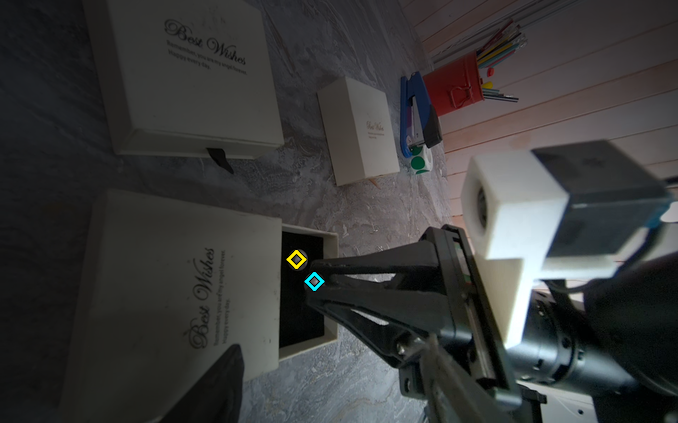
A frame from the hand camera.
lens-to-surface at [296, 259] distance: 154 millimetres
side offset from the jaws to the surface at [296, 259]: Left by 23 millimetres
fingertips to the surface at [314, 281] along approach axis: 55 millimetres
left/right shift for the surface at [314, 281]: Left by 12 millimetres
